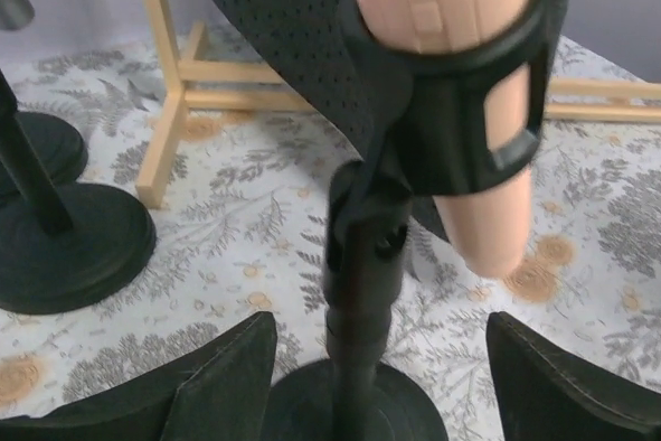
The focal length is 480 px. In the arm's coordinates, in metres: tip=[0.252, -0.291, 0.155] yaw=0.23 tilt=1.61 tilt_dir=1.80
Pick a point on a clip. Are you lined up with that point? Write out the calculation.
Clip: at (462, 105)
Spot straight below the gripper: (383, 316)
Error right in the image: about 0.008 m
Error up in the image: about 0.000 m
Image right, in the arm's axes = (cos(yaw), sin(yaw)) = (cos(0.23), sin(0.23)) = (0.974, 0.228)
Image up, in the arm's axes = (-sin(yaw), cos(yaw)) = (-0.228, 0.974)
Move = error right * image right + error up * image up = 0.008 * (0.974, 0.228) + 0.000 * (-0.228, 0.974) = (0.008, 0.002) m
Goal = tip + move = (0.252, -0.291) + (0.008, 0.002) = (0.260, -0.289) m
Distance to move = sqrt(0.008^2 + 0.002^2) = 0.008 m
Lined up (within 0.02 m)? 0.008 < 0.02, so yes
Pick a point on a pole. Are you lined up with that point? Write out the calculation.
Pole: at (361, 318)
Spot straight below the gripper: (383, 316)
Error right in the image: about -0.007 m
Error up in the image: about -0.004 m
Image right, in the arm's axes = (cos(yaw), sin(yaw)) = (cos(0.23), sin(0.23)) = (0.974, 0.228)
Image up, in the arm's axes = (-sin(yaw), cos(yaw)) = (-0.228, 0.974)
Move = error right * image right + error up * image up = -0.007 * (0.974, 0.228) + (-0.004) * (-0.228, 0.974) = (-0.006, -0.005) m
Goal = tip + move = (0.252, -0.291) + (-0.006, -0.005) = (0.246, -0.296) m
Distance to move = sqrt((-0.006)^2 + (-0.005)^2) = 0.008 m
Lined up (within 0.02 m)? 0.008 < 0.02, so yes
